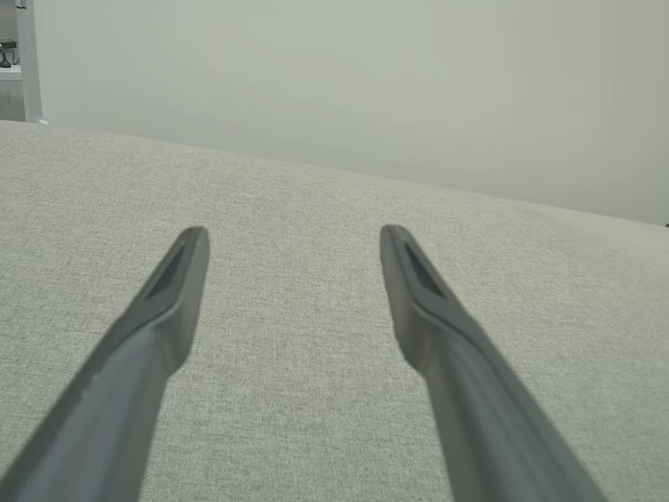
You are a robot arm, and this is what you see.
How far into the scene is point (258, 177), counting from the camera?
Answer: About 432 mm
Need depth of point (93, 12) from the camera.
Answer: About 583 mm
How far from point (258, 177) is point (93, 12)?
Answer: About 430 mm
